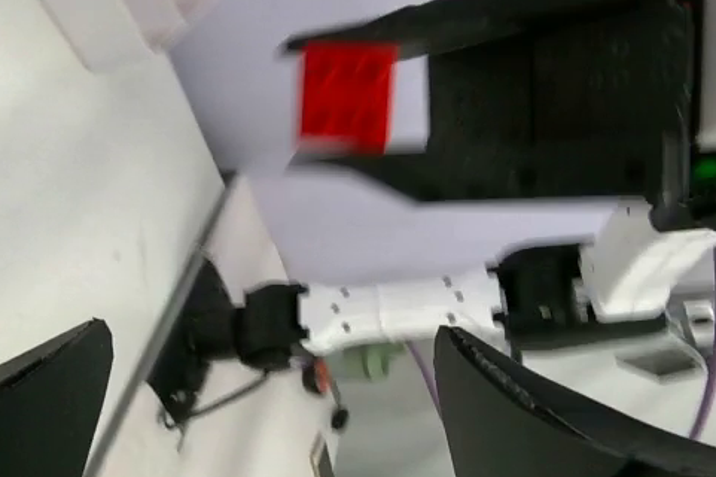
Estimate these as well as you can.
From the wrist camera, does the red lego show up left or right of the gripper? Right
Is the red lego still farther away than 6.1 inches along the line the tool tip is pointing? No
